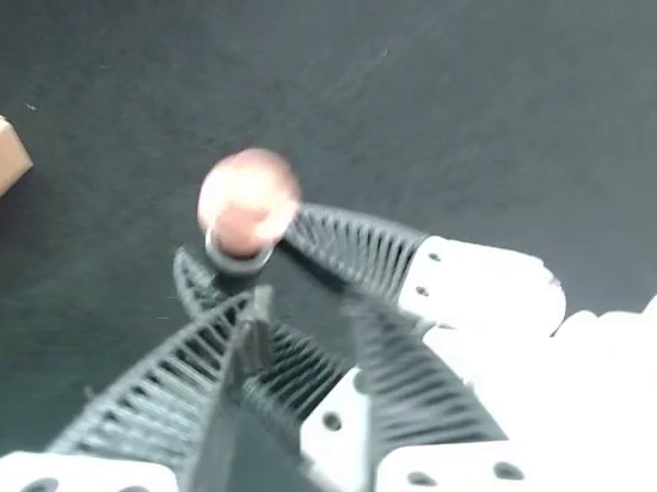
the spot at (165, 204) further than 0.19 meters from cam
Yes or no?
Yes.
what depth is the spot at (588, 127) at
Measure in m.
0.372 meters.
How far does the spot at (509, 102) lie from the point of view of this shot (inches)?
14.3 inches.
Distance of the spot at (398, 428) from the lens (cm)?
8.7 centimeters.
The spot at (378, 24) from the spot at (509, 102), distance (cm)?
10.2 centimeters.
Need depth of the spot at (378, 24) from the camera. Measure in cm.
35.8 centimeters.
